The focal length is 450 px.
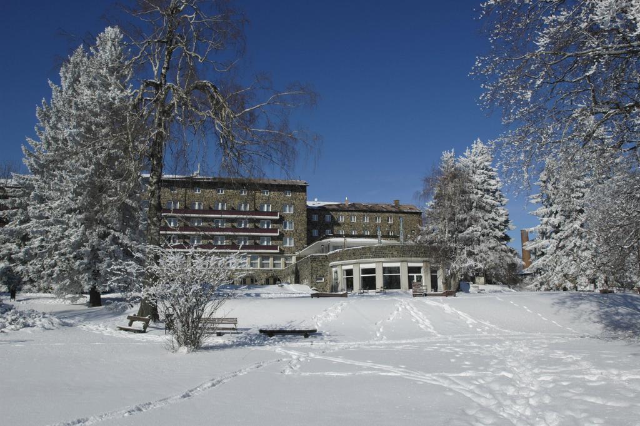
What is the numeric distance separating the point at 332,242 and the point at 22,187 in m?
27.9

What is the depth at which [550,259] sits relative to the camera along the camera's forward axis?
32688 mm

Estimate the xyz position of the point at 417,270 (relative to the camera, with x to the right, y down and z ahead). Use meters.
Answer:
(7.58, 4.48, 35.19)

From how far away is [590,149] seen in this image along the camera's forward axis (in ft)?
33.2

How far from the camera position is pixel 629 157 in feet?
34.5

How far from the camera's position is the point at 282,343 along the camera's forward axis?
1265 cm

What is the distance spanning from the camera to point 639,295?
2169cm

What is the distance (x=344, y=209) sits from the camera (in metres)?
62.8

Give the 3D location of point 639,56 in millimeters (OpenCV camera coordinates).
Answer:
(6042, -2953, 8531)

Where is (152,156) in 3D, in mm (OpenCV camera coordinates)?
(-5580, -1891, 15008)

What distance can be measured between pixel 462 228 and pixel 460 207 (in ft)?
5.22

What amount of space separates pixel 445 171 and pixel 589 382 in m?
30.3

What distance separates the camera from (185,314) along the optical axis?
10.1 m

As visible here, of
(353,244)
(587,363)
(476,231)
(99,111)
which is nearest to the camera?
(587,363)

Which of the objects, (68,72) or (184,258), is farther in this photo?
(68,72)

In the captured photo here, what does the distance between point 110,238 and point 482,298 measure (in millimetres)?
18855

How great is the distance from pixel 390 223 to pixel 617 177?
171ft

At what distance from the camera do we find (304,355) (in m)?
10.4

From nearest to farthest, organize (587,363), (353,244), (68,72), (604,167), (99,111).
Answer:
(587,363)
(604,167)
(99,111)
(68,72)
(353,244)

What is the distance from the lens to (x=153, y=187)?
49.9 ft

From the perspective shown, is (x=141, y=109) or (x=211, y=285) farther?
(x=141, y=109)

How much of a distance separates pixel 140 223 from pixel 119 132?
11145 millimetres

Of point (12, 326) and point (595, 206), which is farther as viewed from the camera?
point (595, 206)
